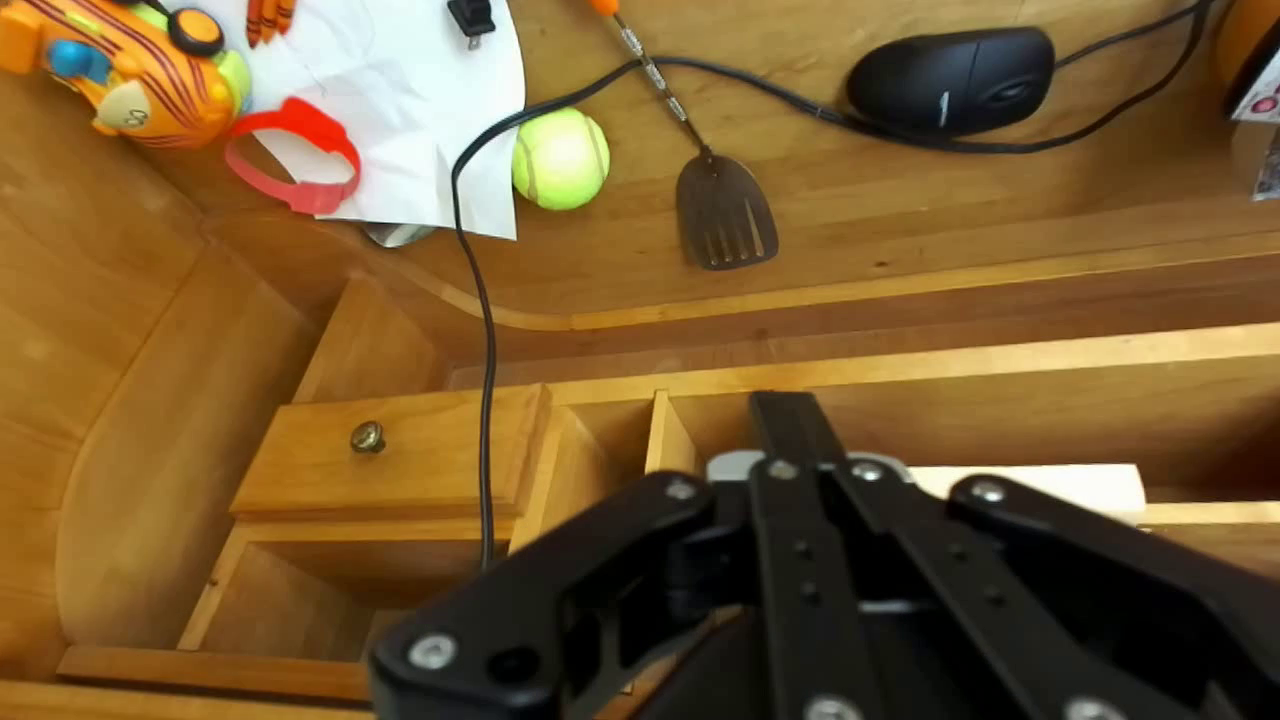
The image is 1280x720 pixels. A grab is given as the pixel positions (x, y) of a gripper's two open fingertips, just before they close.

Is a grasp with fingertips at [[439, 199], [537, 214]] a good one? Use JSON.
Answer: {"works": true}

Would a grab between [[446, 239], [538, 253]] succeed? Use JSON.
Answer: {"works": false, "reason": "misses"}

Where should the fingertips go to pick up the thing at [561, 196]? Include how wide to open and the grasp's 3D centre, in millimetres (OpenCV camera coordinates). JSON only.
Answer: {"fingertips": [[459, 105], [517, 209]], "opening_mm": 84, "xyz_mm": [-99, -129, 467]}

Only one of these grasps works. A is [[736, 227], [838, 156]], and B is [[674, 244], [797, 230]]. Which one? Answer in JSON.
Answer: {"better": "B", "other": "finger_hits_object"}

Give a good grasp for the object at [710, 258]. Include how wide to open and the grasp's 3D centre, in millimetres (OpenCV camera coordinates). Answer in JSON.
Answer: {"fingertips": [[687, 251], [779, 189]], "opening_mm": 89, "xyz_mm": [60, -100, 520]}

